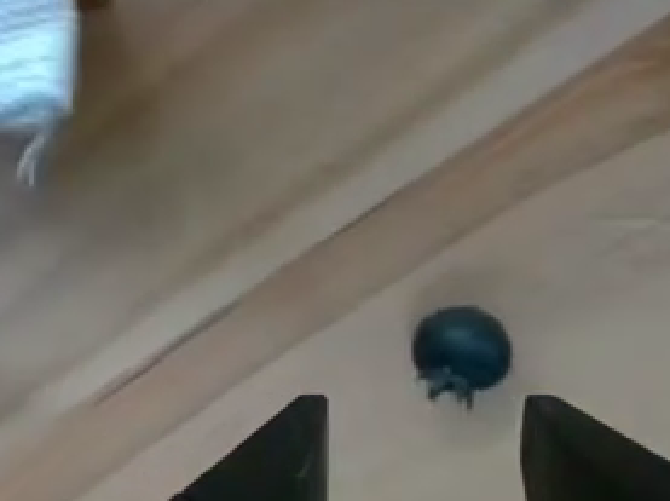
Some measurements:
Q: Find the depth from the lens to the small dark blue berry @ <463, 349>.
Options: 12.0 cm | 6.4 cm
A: 12.0 cm
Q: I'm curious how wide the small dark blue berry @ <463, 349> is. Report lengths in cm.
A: 1.5 cm
